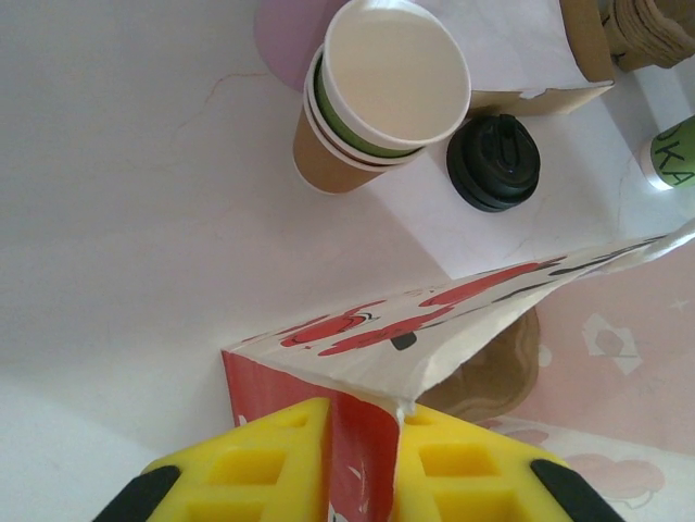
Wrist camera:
**camera to the point at (298, 152) distance pls
Use centimetres. Use a full sentence.**
Along the camera's viewing axis, the point at (298, 152) is 31.2 centimeters out.

**Distance of the point at (290, 158) from camera < 56 centimeters? Return a boolean.**
true

**So how far away from us is the point at (161, 219) in this picture? Use centimetres. Use a full sentence.**
The camera sees the point at (161, 219) at a depth of 30.0 centimeters.

**Where along the depth axis is the point at (412, 61), counting from the camera? Use centimetres. Use a full sentence.**
The z-distance from the camera to the point at (412, 61) is 23.8 centimeters.

**Of the point at (65, 25) and the point at (615, 86), is the latter farther from the camera? Return a boolean.**
true

**What's the depth of the point at (251, 209) in this frame? Use centimetres. Use a full sentence.**
Along the camera's viewing axis, the point at (251, 209) is 32.4 centimeters out.

